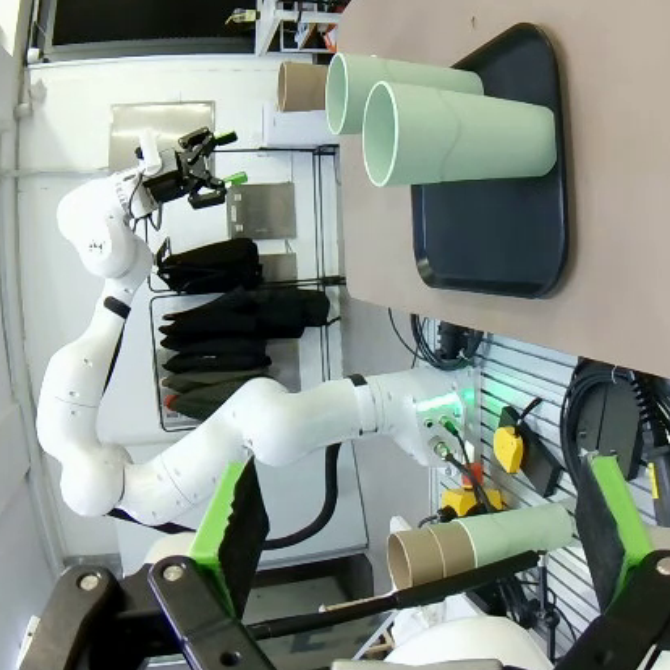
Input: Is it true that the part of the tray @ 487,235 is anywhere but the right half of the image?
Output: no
Input: Ignoring the half of the frame that the part of the tray @ 487,235 is in, which half remains to look at, left or right?
Output: left
